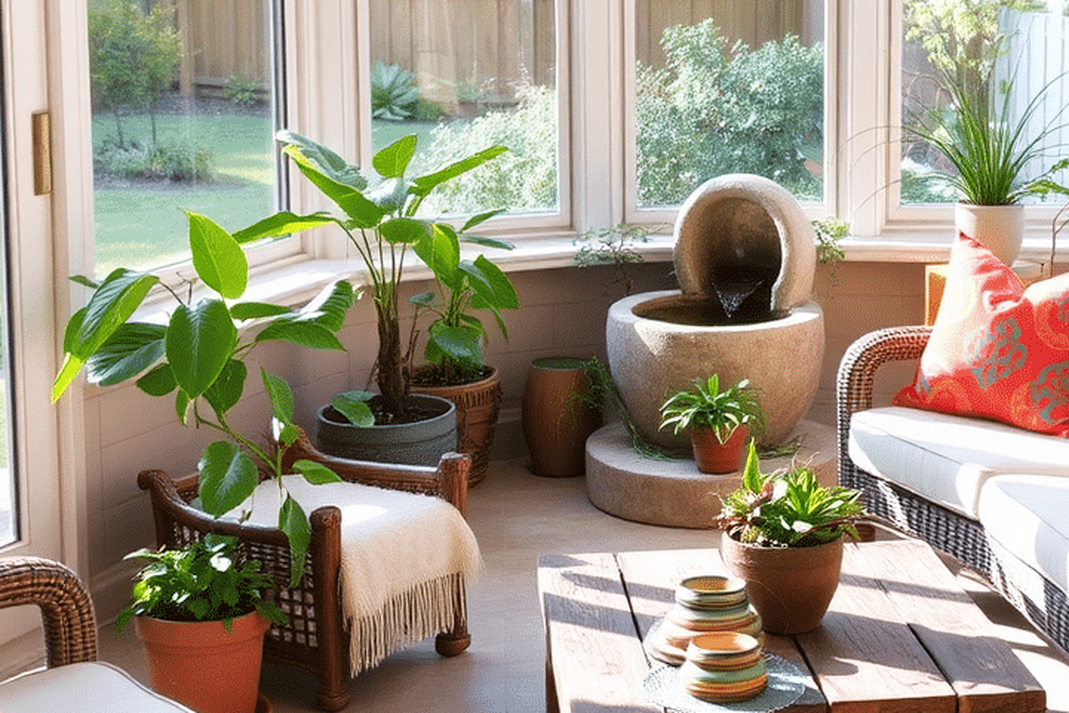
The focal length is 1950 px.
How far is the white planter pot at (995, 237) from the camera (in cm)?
579.7
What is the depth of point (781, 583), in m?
3.584
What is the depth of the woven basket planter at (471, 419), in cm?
596.1
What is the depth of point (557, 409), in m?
6.168
